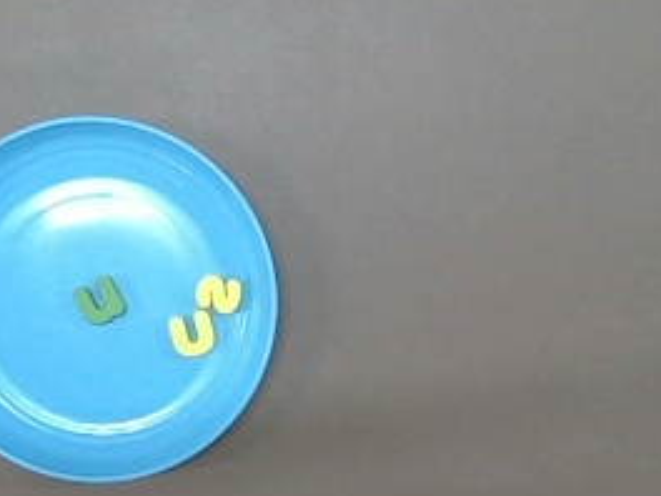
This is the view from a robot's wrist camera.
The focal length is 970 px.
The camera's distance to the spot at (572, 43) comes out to 55.9cm.
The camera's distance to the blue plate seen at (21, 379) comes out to 52.7cm.
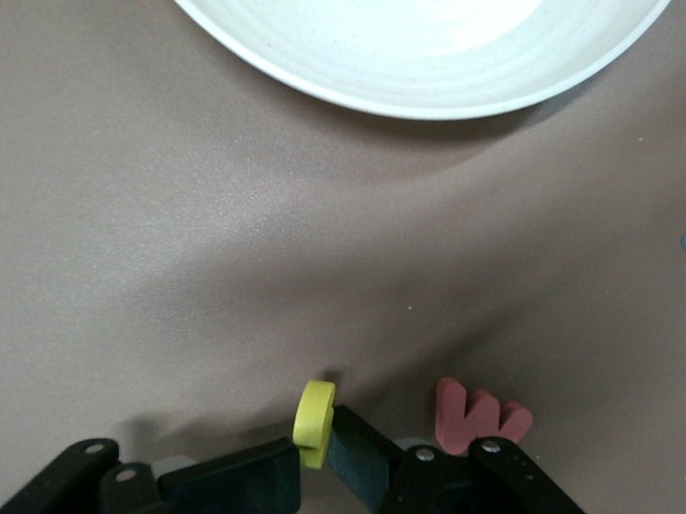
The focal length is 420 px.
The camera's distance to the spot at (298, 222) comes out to 14.7cm.
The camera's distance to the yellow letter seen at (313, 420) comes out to 13.3cm.
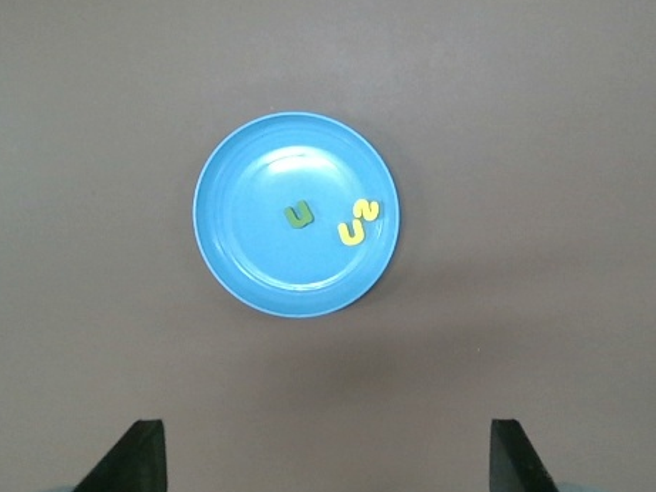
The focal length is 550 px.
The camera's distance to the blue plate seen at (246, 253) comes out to 55.7cm.
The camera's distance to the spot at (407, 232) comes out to 54.6cm.
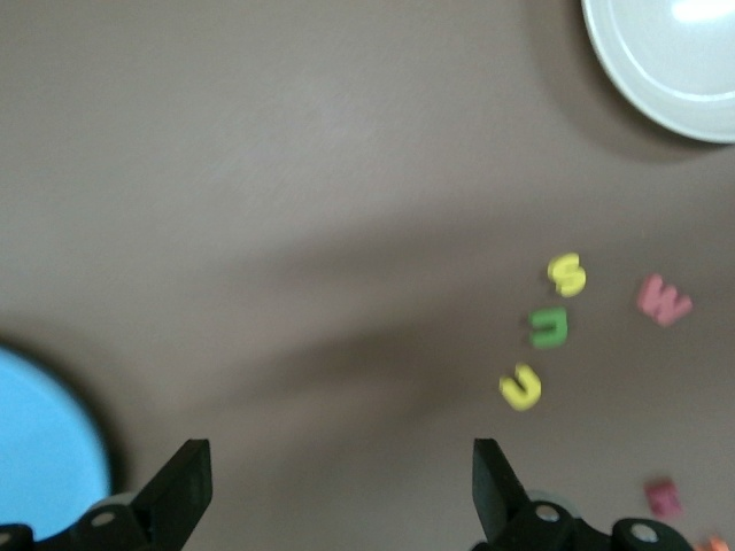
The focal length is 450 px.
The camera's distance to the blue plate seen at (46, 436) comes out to 28.6cm.
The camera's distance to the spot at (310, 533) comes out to 32.2cm.
